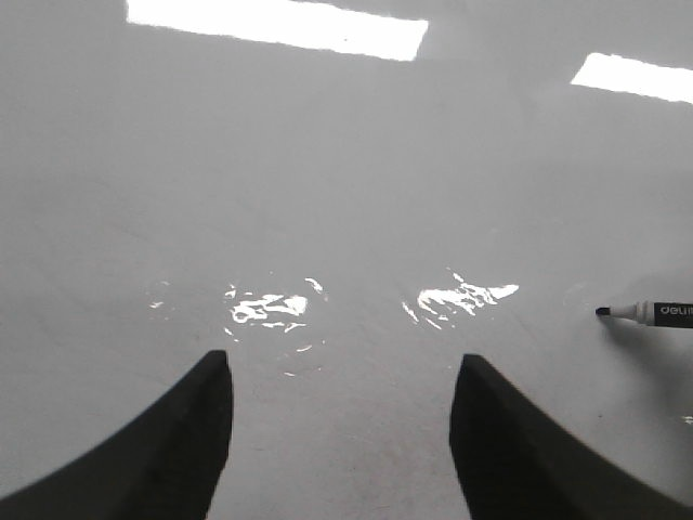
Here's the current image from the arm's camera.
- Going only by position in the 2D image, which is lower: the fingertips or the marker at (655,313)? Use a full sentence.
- In the 2D image, the fingertips appear lower than the marker at (655,313).
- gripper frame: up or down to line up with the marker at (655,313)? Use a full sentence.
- For pointing at the marker at (655,313), the required vertical shift in the gripper's frame is down.
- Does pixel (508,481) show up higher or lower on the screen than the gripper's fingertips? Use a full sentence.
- Pixel (508,481) is lower in the photo.
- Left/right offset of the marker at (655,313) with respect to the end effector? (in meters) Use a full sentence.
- Taken left-right from the claw, the marker at (655,313) is located 0.180 meters to the right.
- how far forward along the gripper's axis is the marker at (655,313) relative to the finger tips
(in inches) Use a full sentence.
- Moving straight along its axis, the tool tip reaches the level of the marker at (655,313) after 6.9 inches.
